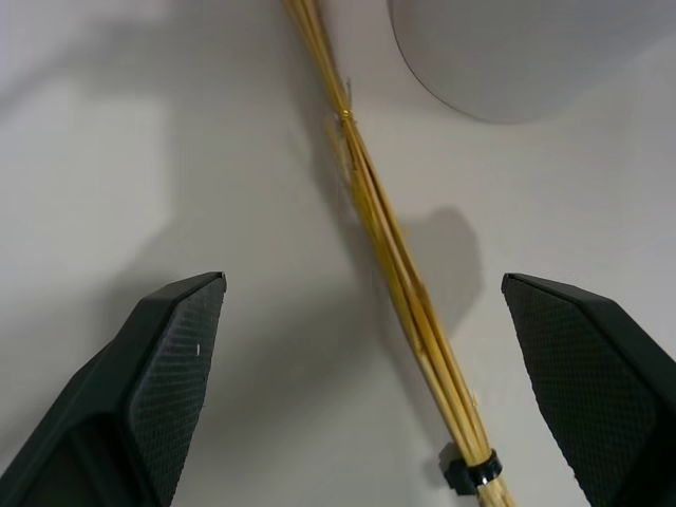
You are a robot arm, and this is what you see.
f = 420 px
Operator: What's the camera depth reading for the spot at pixel column 597, row 341?
Robot: Roughly 0.069 meters.
Operator: Let me know the depth of the spot at pixel column 635, row 423.
Robot: Roughly 0.061 meters.
Operator: How far from the spot at pixel column 622, row 407 is the spot at pixel column 504, row 109?
Robot: Roughly 0.103 meters.
Operator: From where the camera is, is the spot at pixel column 622, row 407 the more distant one compared to the spot at pixel column 502, row 139?
Robot: No.
Operator: Give the 3D distance separating the spot at pixel column 442, row 454 and the spot at pixel column 502, row 139.
Robot: Roughly 0.107 meters.
